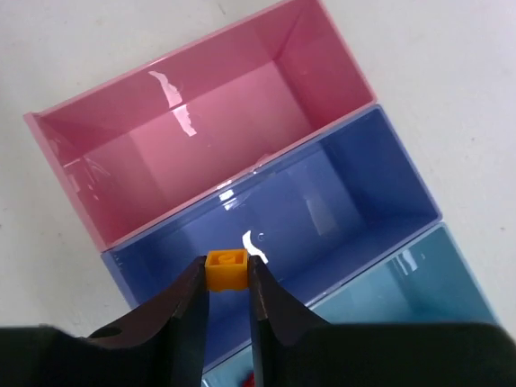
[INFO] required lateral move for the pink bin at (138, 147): left
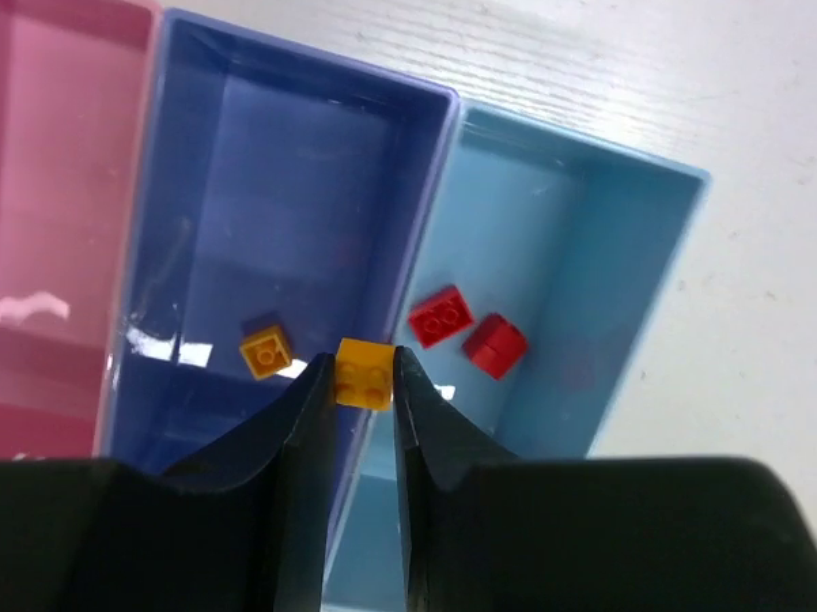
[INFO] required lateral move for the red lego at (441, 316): right
